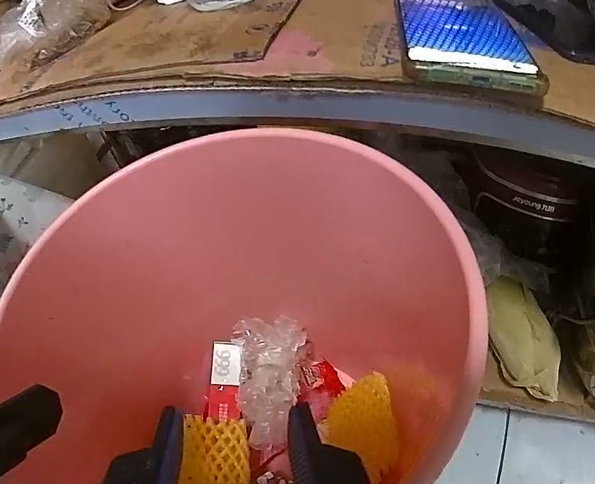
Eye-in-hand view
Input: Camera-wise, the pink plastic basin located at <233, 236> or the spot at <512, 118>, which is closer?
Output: spot at <512, 118>
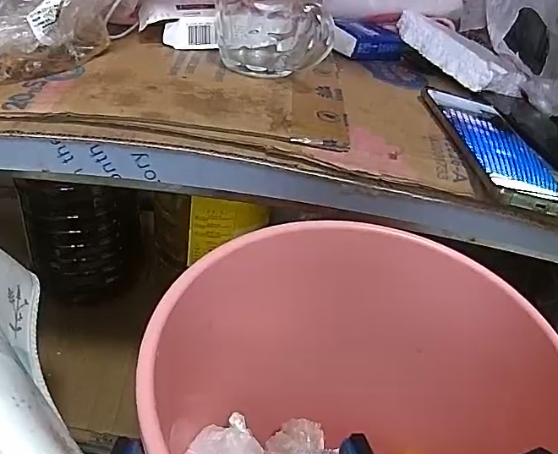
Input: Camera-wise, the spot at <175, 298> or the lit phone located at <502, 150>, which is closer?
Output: spot at <175, 298>
